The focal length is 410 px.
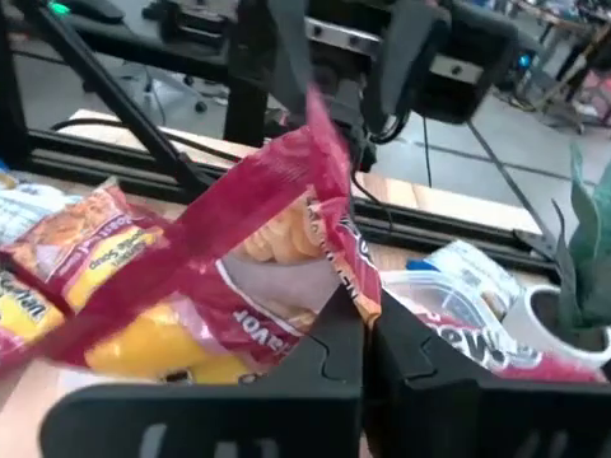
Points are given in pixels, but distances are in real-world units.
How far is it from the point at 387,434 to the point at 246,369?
67mm

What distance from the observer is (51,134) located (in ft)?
1.780

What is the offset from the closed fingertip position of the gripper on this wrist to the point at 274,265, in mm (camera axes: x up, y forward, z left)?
(9, 12, 22)

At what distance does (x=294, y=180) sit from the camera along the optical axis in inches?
4.29

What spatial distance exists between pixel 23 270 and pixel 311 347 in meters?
0.382

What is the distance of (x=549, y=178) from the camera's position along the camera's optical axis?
3109 millimetres

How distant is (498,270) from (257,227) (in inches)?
18.79

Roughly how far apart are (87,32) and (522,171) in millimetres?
3082

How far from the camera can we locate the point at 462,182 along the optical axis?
8.801 feet

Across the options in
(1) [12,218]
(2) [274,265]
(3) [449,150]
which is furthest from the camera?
(3) [449,150]

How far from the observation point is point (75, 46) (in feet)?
1.357

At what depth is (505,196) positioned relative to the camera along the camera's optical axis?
2.686 metres

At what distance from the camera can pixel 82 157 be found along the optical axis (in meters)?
0.555

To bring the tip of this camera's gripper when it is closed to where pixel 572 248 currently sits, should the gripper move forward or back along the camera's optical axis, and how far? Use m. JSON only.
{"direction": "forward", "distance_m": 0.285}

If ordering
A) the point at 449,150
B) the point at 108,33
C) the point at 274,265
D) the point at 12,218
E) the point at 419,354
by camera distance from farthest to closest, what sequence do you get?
1. the point at 449,150
2. the point at 108,33
3. the point at 12,218
4. the point at 274,265
5. the point at 419,354

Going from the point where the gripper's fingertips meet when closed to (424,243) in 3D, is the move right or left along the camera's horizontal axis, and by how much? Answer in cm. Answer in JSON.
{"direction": "right", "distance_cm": 15.4}

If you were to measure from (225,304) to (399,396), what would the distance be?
75 mm

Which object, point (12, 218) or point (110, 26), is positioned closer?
point (12, 218)

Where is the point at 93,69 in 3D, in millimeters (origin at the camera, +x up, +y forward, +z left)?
(164, 427, 218)

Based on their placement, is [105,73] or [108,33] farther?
[108,33]

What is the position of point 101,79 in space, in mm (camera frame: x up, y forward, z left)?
(156, 435, 213)

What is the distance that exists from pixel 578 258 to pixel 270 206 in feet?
1.253

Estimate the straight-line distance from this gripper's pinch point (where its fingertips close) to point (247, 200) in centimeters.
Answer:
4.1

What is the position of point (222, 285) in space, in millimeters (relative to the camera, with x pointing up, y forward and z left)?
(-17, 126, 25)

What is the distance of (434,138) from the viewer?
3182 mm

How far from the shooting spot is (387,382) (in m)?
0.070

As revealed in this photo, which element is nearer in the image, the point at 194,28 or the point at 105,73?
the point at 105,73
